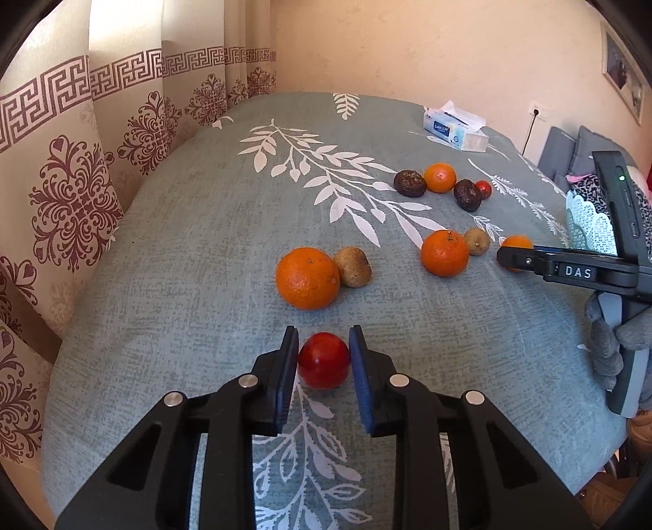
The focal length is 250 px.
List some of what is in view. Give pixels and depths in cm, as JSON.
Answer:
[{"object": "red tomato", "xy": [323, 360], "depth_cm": 11.0}]

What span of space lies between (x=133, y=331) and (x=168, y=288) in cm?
4.1

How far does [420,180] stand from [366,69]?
1.040 m

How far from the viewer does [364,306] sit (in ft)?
0.538

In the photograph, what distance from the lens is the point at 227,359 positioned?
13.2 cm

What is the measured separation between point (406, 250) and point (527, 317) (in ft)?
0.420

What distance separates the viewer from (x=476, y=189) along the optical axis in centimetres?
25.2

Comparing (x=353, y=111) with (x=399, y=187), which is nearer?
(x=399, y=187)

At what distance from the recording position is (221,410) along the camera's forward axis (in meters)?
0.060

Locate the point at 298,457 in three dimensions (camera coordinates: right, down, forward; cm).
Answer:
(-1.2, 9.2, 9.7)

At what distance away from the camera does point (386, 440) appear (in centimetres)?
10.5

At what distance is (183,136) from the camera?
44.3cm

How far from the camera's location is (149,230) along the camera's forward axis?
18.2cm

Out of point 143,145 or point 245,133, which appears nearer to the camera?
point 143,145

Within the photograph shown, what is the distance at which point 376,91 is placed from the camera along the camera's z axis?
96.0 cm

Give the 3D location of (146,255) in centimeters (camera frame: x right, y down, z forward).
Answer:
(-14.4, -1.1, 16.8)

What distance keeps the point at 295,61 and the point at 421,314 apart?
1.215 m

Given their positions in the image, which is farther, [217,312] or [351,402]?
[217,312]
